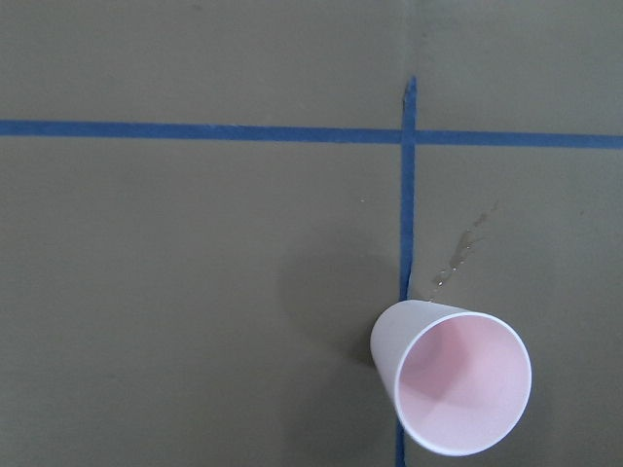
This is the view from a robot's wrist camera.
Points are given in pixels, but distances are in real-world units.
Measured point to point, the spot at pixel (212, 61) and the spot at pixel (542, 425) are 360 mm apart.
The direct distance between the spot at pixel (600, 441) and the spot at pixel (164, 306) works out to 350 mm.
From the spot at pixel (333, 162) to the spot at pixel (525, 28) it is 173 mm.
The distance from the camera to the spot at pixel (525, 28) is 328 mm.
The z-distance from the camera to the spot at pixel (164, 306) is 302 mm.
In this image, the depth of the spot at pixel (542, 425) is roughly 348 mm.
